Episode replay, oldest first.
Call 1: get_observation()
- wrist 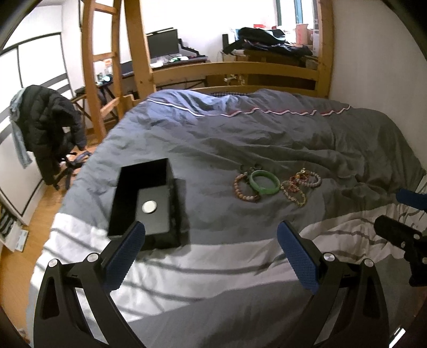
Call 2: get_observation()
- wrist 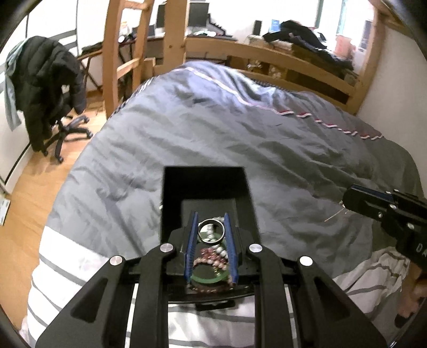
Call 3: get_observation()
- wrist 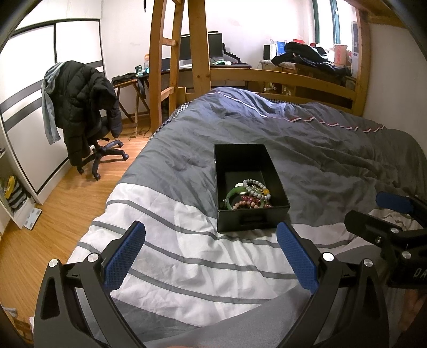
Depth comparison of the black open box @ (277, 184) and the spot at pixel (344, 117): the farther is the spot at pixel (344, 117).
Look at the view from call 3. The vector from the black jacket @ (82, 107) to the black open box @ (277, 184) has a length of 128.6cm.
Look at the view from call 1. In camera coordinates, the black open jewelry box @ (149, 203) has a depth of 34.1cm.
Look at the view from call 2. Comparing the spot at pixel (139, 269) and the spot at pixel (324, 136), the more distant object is the spot at pixel (324, 136).
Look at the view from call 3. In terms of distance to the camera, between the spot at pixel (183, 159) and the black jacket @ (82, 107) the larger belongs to the black jacket @ (82, 107).
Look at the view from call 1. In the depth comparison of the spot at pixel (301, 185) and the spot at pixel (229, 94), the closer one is the spot at pixel (301, 185).
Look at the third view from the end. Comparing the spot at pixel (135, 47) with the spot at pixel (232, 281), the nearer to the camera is the spot at pixel (232, 281).
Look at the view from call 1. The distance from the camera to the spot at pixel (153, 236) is 23.6cm.
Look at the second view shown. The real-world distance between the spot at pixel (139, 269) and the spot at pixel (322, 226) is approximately 31.8cm.
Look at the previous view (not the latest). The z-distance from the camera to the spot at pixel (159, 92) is 33.3cm.
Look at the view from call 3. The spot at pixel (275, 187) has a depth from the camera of 29.9cm.
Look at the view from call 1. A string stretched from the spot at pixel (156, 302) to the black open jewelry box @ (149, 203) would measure 20.6cm.
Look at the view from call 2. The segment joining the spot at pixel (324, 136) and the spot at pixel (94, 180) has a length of 56.9cm.
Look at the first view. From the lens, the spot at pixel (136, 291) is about 20.7cm away.
